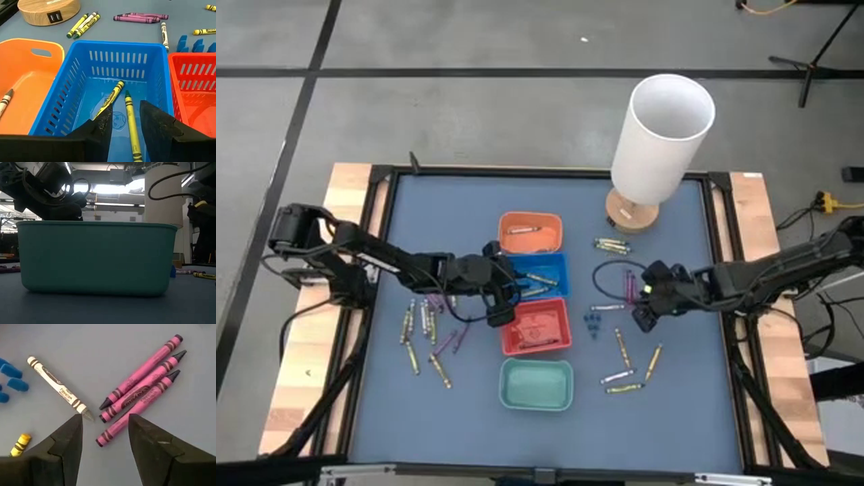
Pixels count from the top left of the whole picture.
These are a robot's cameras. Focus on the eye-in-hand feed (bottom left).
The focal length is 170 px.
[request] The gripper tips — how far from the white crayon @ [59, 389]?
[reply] 65 millimeters.
